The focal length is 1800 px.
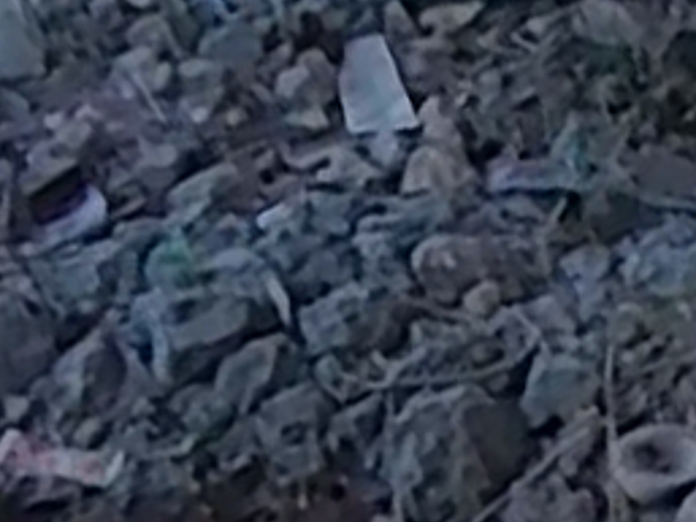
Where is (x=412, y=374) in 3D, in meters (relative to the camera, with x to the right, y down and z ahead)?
(0.045, 0.077, 1.236)

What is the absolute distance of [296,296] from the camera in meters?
1.32

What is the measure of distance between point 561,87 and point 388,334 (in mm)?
413

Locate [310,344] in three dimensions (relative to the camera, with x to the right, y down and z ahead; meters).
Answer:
(-0.025, 0.058, 1.259)

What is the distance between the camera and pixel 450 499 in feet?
3.78

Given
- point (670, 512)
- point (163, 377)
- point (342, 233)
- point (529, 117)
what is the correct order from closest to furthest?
point (670, 512) < point (163, 377) < point (342, 233) < point (529, 117)

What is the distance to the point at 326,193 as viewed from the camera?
58.17 inches

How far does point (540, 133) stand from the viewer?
5.114 feet

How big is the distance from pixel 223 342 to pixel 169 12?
0.59 m

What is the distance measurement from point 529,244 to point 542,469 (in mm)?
259

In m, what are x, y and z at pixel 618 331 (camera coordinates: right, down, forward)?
(0.193, 0.051, 1.280)

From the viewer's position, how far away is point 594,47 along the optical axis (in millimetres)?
1594

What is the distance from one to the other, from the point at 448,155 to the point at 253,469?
415 mm

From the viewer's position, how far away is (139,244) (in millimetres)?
1398

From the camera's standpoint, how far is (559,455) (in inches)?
46.31

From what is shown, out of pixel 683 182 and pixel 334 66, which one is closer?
pixel 683 182

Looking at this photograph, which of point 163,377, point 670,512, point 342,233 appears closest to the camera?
point 670,512

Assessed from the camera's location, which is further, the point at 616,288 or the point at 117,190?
the point at 117,190

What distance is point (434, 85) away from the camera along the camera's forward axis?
65.28 inches

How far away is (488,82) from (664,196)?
0.27 metres

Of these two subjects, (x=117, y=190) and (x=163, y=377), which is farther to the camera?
(x=117, y=190)

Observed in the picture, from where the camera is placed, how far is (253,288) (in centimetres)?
133.6

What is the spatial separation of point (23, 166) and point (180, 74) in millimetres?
189
